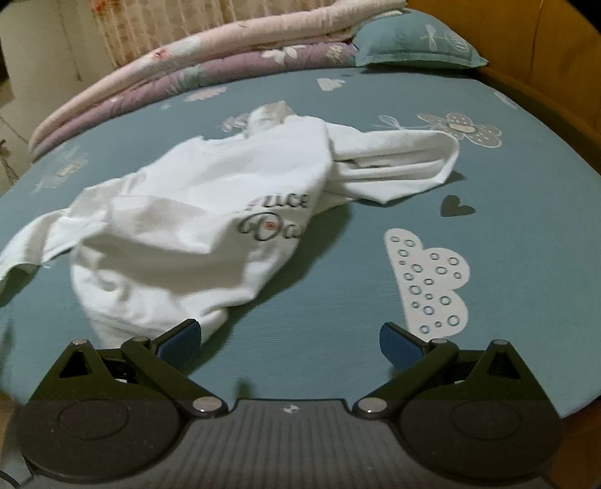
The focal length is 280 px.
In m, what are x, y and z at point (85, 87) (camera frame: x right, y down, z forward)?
(-1.979, -1.658, 1.782)

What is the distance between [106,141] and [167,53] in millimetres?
424

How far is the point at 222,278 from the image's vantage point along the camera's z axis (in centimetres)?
20.7

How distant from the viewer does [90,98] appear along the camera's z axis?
32.95 inches

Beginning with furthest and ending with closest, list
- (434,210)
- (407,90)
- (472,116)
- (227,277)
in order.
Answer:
1. (407,90)
2. (472,116)
3. (434,210)
4. (227,277)

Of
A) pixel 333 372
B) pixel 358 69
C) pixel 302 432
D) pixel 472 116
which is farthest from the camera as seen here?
pixel 358 69

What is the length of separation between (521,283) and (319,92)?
1.869 ft

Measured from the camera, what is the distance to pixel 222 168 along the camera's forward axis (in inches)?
10.95

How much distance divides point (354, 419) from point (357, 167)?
0.897ft

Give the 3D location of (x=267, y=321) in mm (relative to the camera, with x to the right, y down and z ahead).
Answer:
(-16, 47, 203)

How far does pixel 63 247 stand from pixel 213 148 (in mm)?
287

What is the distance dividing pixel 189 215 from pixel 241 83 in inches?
29.92

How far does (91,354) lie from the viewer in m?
0.068

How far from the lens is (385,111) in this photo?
442 mm

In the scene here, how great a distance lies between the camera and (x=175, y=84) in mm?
815

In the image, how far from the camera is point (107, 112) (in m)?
0.859

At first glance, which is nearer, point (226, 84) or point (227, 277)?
point (227, 277)

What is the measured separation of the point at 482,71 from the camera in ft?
1.906

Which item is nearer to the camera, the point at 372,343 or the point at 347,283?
the point at 372,343

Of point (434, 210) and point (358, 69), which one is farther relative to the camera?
point (358, 69)

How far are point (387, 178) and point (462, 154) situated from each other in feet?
0.503

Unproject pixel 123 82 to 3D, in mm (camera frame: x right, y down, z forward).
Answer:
(-661, -698, 802)

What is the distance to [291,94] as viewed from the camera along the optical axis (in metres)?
0.574
